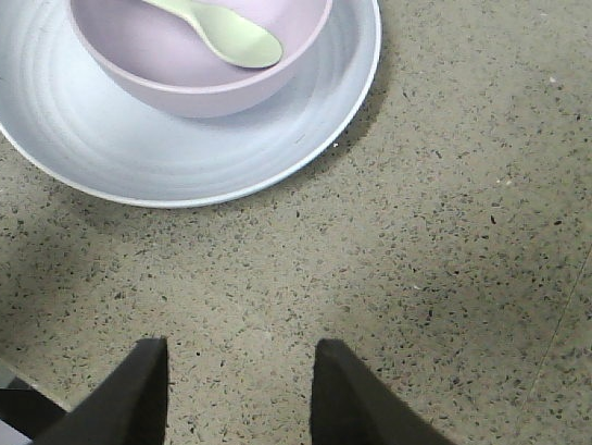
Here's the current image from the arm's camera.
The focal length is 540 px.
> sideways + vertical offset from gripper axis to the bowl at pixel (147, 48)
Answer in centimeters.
Left: 5.5 centimeters, up: 6.6 centimeters.
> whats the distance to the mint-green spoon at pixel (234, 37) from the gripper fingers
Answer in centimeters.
25.1 centimeters.
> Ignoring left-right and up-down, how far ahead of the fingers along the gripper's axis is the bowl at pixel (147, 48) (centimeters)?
23.6 centimeters.
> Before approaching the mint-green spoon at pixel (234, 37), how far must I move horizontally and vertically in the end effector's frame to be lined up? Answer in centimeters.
Left: 0.4 centimeters, up: 7.2 centimeters.
